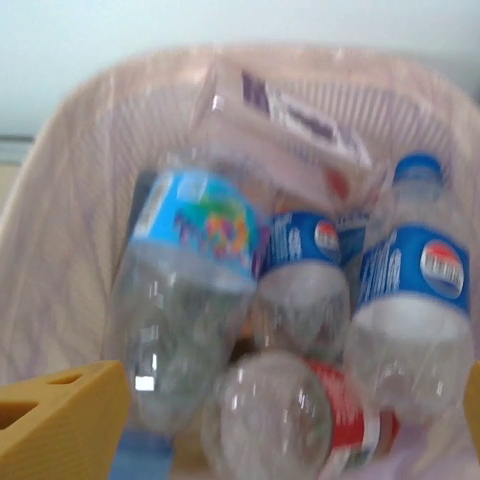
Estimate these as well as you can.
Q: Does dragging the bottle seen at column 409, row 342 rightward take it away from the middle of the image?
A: Yes.
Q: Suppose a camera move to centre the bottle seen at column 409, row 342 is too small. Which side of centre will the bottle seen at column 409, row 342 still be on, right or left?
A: Right.
